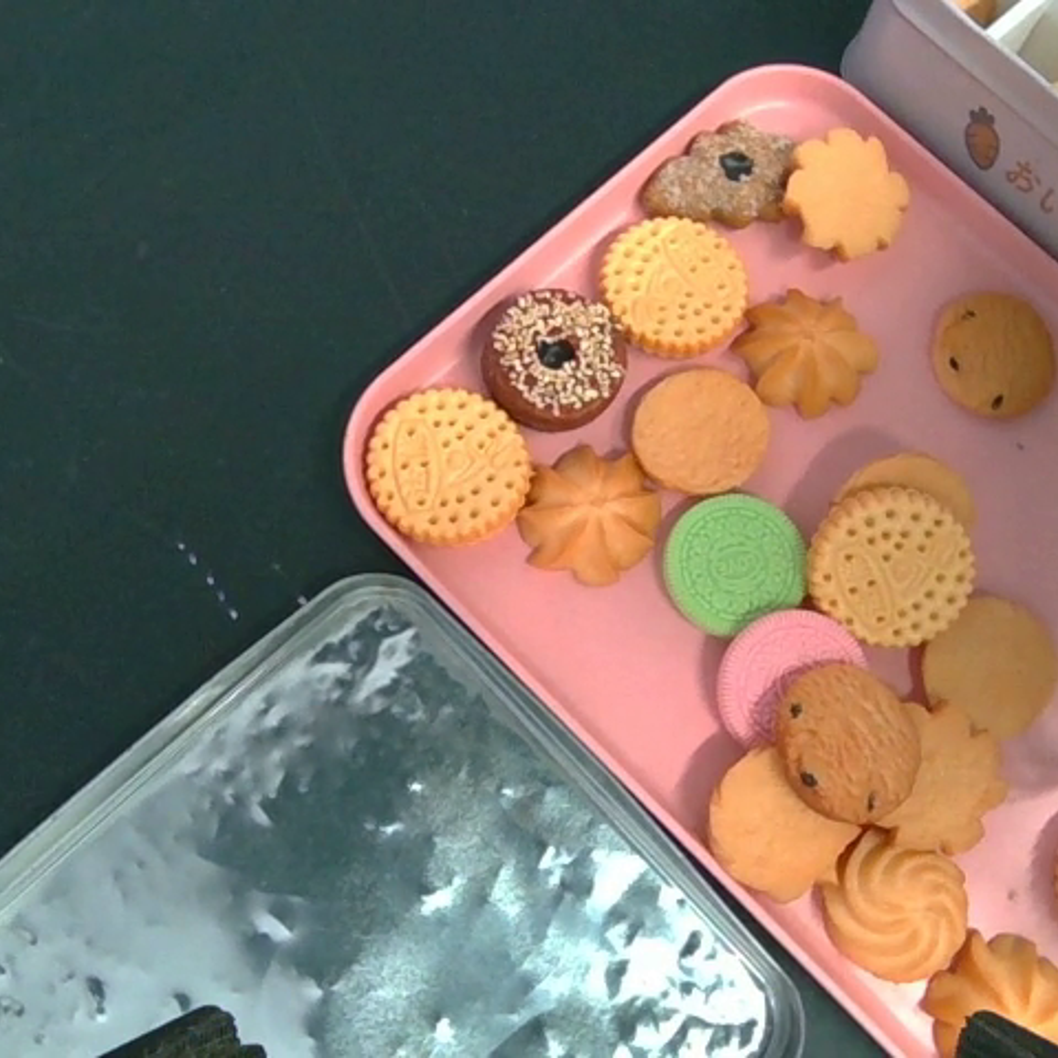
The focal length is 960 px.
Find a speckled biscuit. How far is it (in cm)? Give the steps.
Pixel: (847, 737)
Opposite edges: (790, 687), (902, 799)
Size in pixels = √((902 - 790)² + (799 - 687)²) = 158 px
True size ≈ 4.2 cm
Distance = focal length × true size / size in pixels = 960 × 4.2 / 158 = 25.5 cm
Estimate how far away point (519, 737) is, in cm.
27.8
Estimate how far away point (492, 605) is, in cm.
28.5
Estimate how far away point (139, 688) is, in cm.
27.6
